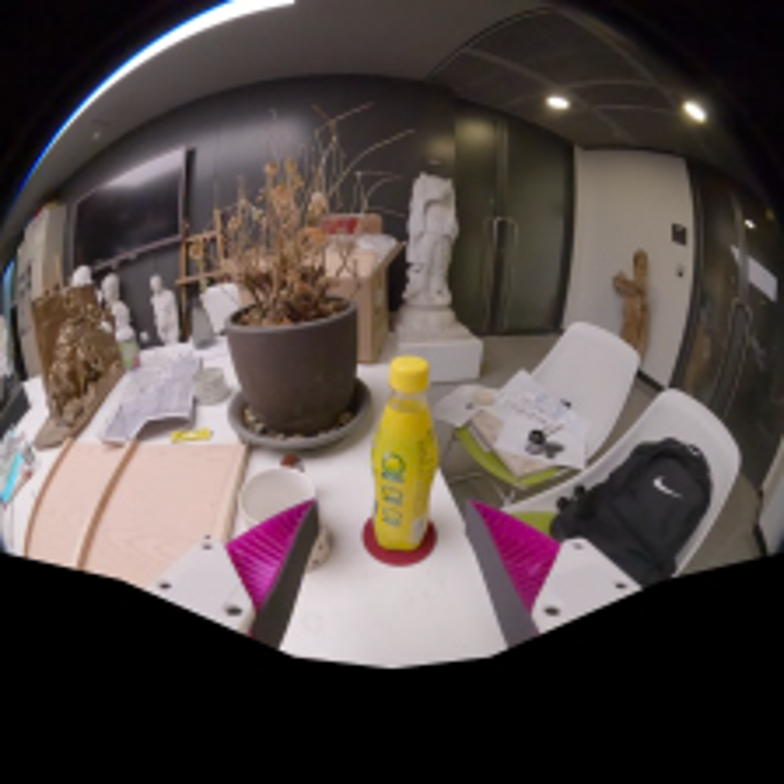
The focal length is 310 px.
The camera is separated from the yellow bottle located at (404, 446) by 243 mm.
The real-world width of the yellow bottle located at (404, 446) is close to 54 mm.
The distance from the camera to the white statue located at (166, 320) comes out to 1921 mm.
